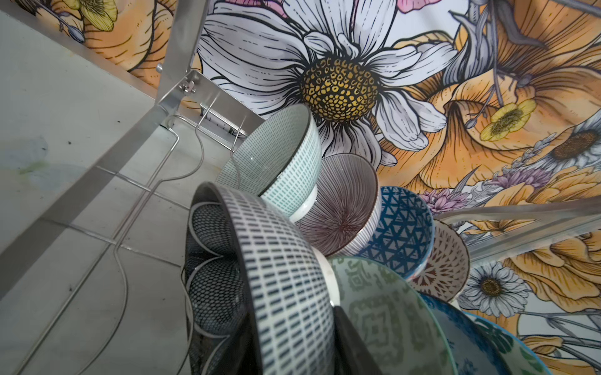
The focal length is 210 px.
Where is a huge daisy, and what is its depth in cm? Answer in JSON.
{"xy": [337, 87], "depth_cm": 27.6}
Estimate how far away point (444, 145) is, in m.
0.337
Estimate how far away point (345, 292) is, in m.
0.150
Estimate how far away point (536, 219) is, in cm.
24.1
